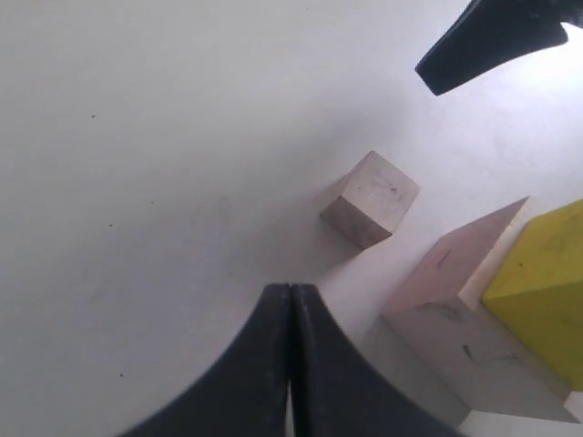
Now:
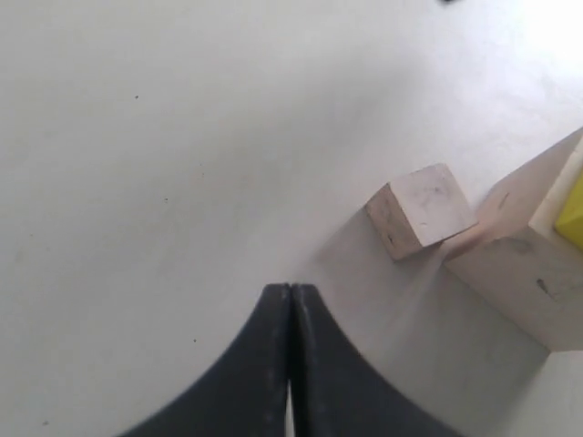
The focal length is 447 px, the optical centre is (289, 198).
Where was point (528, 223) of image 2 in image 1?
[458, 294]
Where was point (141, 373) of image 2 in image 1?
[56, 405]
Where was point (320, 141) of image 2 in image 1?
[274, 177]
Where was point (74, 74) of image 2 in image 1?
[26, 79]
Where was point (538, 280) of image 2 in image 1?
[464, 346]
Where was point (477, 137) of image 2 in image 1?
[428, 188]
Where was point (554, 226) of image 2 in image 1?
[481, 299]
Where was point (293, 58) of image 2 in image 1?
[259, 89]
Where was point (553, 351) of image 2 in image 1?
[473, 410]
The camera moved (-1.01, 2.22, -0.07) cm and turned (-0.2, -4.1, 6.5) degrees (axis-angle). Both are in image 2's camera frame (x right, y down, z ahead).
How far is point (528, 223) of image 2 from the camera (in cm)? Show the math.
Same point in image 1: (458, 294)
Lens distortion: small
Without the rotation = (458, 294) rotated by (0.2, 4.1, -6.5) degrees = (506, 273)
Shift in y = 273 - 223 = 50 px
Pixels from centre = 273 - 198 = 75 px
Depth = (focal length * move down - pixels from centre * move ahead) / shift = (447 * 2.22 - 75 * (-0.07)) / 50 = (992.34 - (-5.25)) / 50 = 997.59 / 50 = 20.0 cm
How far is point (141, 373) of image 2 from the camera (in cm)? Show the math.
Same point in image 1: (56, 405)
Lens distortion: small
Without the rotation = (56, 405) rotated by (0.2, 4.1, -6.5) degrees = (119, 419)
Shift in y = 419 - 373 = 46 px
Pixels from centre = 419 - 198 = 221 px
Depth = (focal length * move down - pixels from centre * move ahead) / shift = (447 * 2.22 - 221 * (-0.07)) / 46 = (992.34 - (-15.47)) / 46 = 1007.81 / 46 = 21.9 cm
